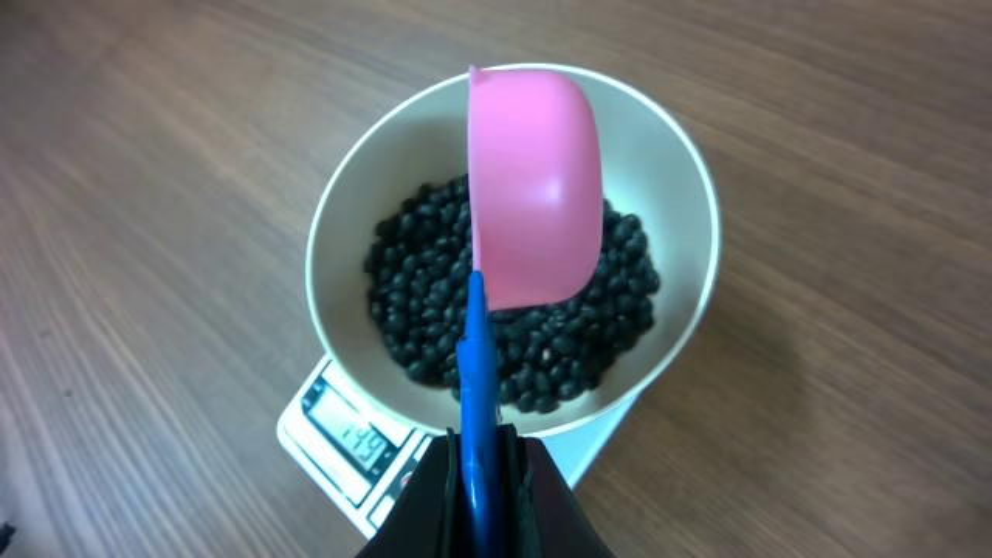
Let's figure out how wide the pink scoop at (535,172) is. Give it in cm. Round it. Approximately 3 centimeters
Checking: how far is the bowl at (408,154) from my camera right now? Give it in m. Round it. Approximately 0.25 meters
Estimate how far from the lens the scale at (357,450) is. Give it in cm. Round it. Approximately 27 centimeters
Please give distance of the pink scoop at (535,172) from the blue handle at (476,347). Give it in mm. Approximately 53 millimeters
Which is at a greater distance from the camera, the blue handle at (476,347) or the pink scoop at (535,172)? The pink scoop
